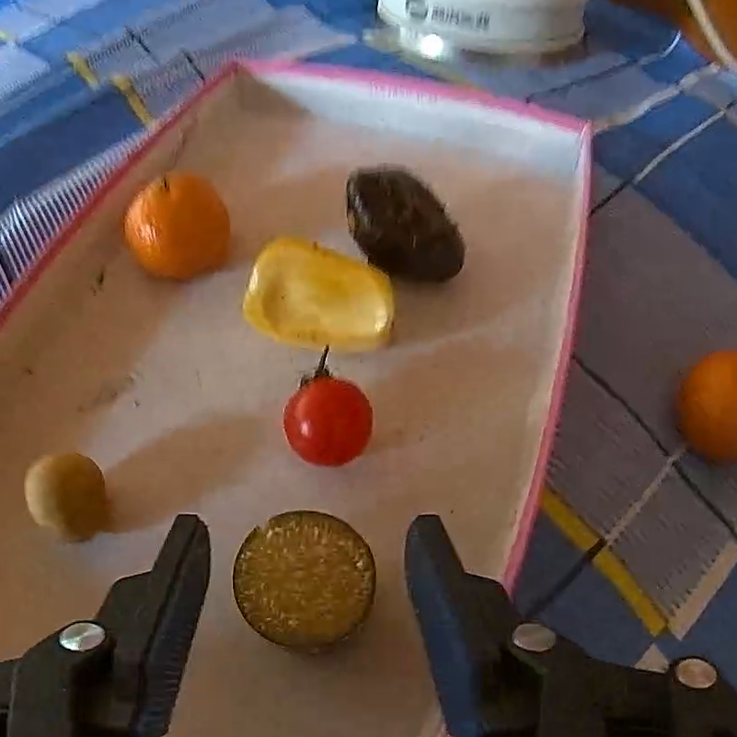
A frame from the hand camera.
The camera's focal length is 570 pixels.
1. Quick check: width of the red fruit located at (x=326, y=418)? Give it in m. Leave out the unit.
0.026
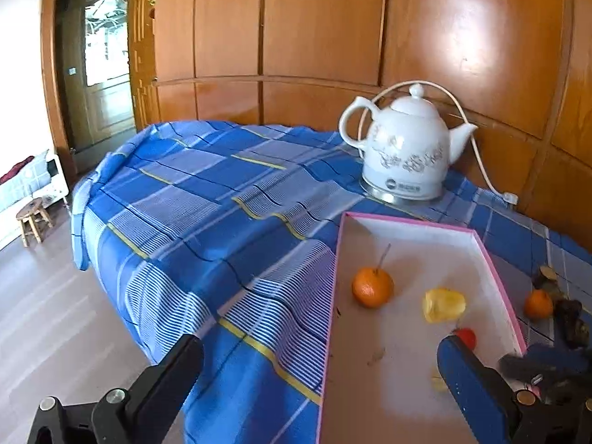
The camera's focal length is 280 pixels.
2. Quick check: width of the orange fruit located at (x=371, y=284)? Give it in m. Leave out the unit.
0.041
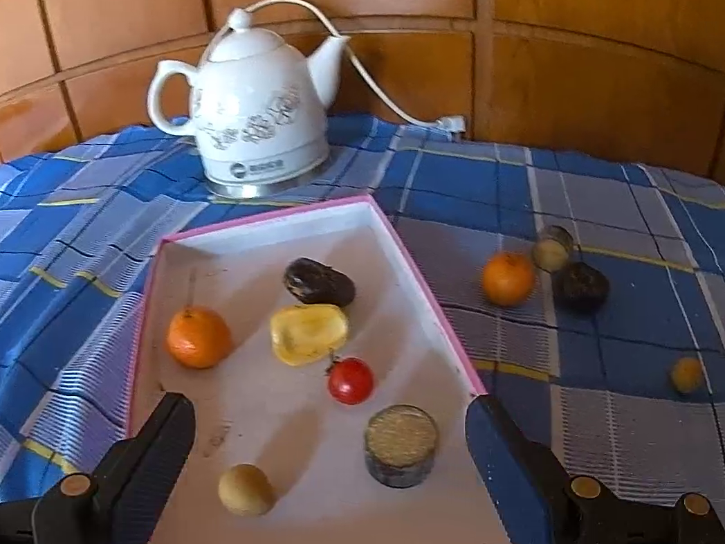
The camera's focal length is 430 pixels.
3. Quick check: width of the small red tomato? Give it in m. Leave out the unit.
0.026
